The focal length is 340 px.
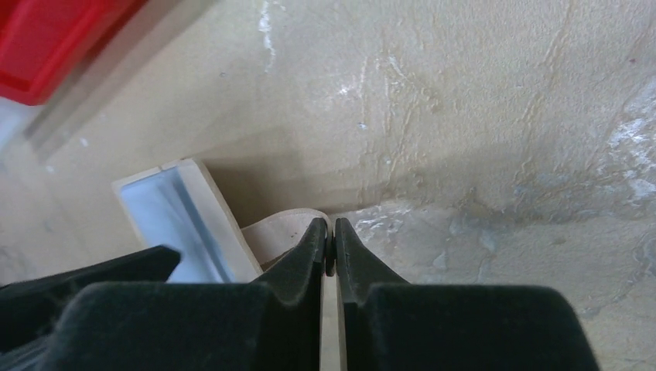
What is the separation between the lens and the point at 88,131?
24.3cm

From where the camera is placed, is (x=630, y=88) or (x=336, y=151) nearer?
(x=630, y=88)

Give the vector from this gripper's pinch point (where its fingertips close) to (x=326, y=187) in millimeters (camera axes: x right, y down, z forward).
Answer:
(-3, -17, 24)

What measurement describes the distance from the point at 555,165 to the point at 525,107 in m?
0.025

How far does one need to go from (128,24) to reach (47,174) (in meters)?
0.190

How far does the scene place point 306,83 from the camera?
156mm

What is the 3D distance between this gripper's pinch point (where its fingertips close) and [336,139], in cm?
4.1

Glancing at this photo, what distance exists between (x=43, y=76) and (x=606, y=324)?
0.992 ft

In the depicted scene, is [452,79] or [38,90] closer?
[452,79]

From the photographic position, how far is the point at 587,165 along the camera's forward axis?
4.77 inches

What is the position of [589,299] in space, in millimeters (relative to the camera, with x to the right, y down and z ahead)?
(107, 46, 140)

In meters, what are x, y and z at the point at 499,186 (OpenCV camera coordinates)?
(0.068, -0.002, 0.138)

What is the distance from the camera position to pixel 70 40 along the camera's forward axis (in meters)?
0.163

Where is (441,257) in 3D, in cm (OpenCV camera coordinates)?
(5.2, 3.2, 16.2)

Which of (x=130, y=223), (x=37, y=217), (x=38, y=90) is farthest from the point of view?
(x=37, y=217)

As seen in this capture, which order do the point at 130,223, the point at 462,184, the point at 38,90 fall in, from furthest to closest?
1. the point at 130,223
2. the point at 38,90
3. the point at 462,184

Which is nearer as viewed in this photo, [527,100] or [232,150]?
[527,100]

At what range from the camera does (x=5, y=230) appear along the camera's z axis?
0.388 metres

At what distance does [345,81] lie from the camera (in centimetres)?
14.7

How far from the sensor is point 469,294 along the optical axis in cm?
3.4

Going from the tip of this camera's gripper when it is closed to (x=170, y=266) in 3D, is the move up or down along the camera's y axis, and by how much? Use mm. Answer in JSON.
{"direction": "down", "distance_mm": 27}

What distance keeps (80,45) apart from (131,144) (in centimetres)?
7.4

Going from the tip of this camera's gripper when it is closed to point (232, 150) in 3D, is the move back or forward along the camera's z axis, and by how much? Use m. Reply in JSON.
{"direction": "forward", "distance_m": 0.041}

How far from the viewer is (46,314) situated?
0.159 metres

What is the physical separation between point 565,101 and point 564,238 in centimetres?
5.5

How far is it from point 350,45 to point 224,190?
116 mm

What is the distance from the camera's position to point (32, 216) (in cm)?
34.0
